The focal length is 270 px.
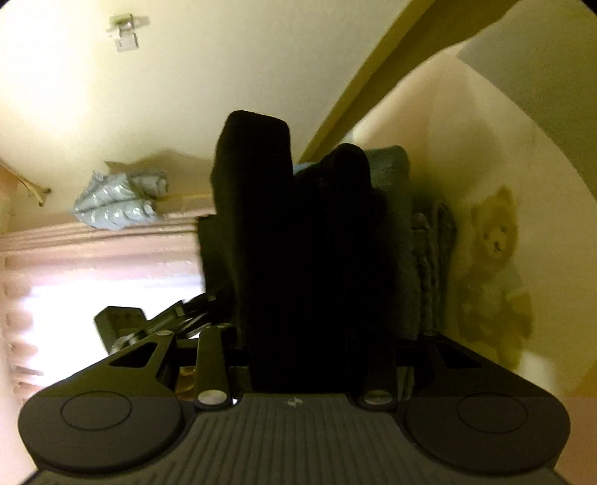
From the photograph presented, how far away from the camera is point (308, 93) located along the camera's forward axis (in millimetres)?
1198

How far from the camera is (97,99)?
2.936ft

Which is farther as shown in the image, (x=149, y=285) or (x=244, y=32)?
(x=149, y=285)

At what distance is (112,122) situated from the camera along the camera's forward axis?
3.599 ft

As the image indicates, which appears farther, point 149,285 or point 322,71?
point 149,285

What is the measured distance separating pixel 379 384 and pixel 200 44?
1152 millimetres

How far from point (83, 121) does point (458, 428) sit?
1623mm

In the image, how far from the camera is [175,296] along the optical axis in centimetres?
180.1

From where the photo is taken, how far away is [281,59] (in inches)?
37.00

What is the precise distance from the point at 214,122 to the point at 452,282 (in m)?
1.50

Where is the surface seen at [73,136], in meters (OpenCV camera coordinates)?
(-1.193, -0.664, 1.080)

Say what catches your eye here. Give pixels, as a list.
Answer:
- teddy bear (496,254)

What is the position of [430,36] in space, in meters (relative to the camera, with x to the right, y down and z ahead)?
(0.461, -0.738, 0.630)

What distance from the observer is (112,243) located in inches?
65.98

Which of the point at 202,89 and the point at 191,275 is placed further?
the point at 191,275

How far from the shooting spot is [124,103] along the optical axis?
0.99 metres

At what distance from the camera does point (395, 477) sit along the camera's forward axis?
3.6 centimetres
